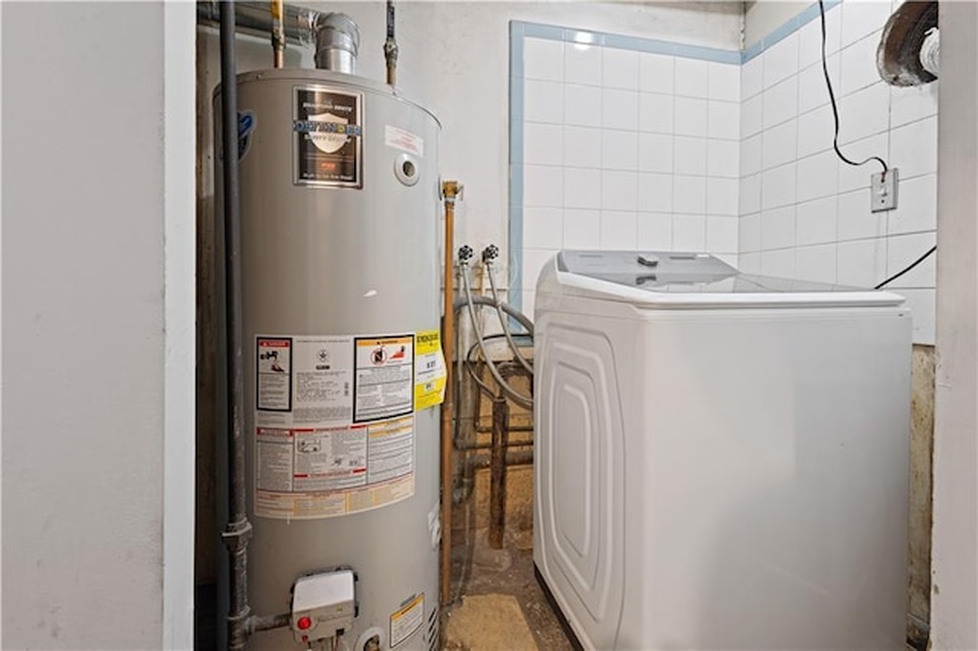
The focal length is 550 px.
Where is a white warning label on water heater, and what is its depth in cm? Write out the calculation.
Position in the image: (332, 424)
Edges: (310, 517), (353, 336)
Apparent size = √((353 - 310)² + (517 - 336)²) = 186 px
Physical size ≈ 36.0 cm
Depth = focal length × physical size / apparent size = 550 × 36.0 / 186 = 106.5 cm
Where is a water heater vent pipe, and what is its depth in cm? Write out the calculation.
Position in the image: (336, 43)
Edges: (335, 14), (340, 71)
Apparent size = √((340 - 335)² + (71 - 14)²) = 57 px
Physical size ≈ 12.4 cm
Depth = focal length × physical size / apparent size = 550 × 12.4 / 57 = 119.6 cm
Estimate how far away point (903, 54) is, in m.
1.23
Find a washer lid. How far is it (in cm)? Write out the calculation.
Position in the image: (694, 281)
Edges: (557, 269), (902, 300)
Apparent size = √((902 - 557)² + (300 - 269)²) = 346 px
Physical size ≈ 78.7 cm
Depth = focal length × physical size / apparent size = 550 × 78.7 / 346 = 125.1 cm
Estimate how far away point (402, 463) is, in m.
1.16
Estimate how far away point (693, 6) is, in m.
1.84
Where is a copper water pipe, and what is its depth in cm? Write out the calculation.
Position in the image: (448, 349)
Edges: (445, 605), (451, 181)
Apparent size = √((451 - 445)² + (605 - 181)²) = 424 px
Physical size ≈ 114.5 cm
Depth = focal length × physical size / apparent size = 550 × 114.5 / 424 = 148.5 cm
